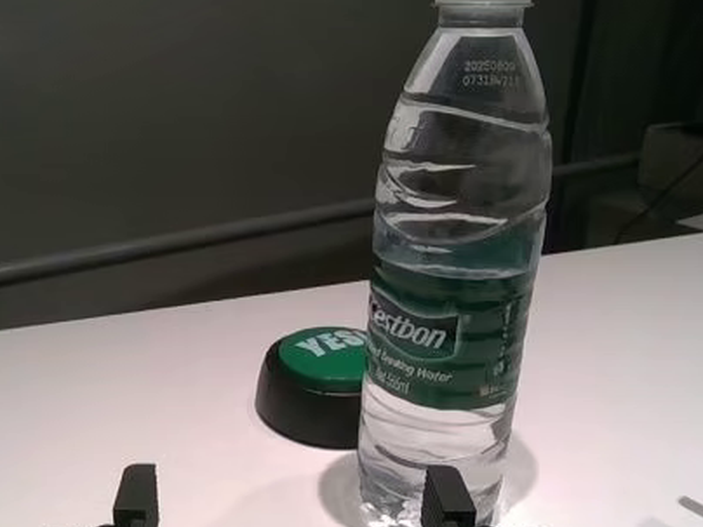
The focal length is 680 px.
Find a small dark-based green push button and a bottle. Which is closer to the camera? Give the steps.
Small dark-based green push button: at (308, 386), depth ≈ 34.6 cm
Bottle: at (463, 178), depth ≈ 23.6 cm
Comparison: 23.6 < 34.6
Closer: bottle
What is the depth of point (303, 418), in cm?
34.9
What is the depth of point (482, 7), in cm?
22.7
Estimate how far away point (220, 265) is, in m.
0.911
